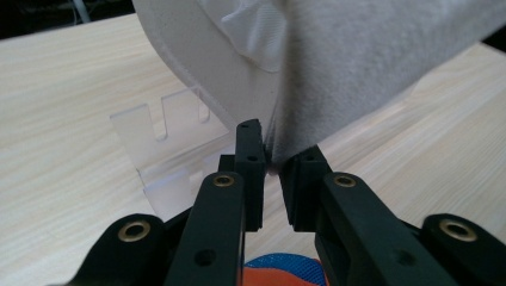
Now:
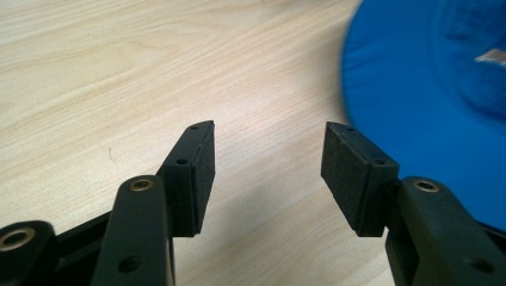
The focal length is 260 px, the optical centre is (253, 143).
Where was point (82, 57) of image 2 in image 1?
out of view
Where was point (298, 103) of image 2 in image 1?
out of view
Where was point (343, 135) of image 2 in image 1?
on the gripper
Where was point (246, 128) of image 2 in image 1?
out of view
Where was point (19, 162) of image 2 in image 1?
out of view
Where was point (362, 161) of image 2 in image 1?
on the gripper
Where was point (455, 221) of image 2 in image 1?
on the gripper
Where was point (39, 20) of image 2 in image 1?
out of view
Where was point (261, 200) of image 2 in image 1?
out of view
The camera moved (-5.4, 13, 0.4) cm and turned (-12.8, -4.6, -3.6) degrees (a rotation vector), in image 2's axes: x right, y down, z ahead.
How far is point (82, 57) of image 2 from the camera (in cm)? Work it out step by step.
Same point in image 1: out of view, so can't triangulate
Depth by eye ≈ 17.2 cm
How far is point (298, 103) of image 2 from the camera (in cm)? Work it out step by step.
Same point in image 1: out of view, so can't triangulate
Depth by eye ≈ 16.0 cm
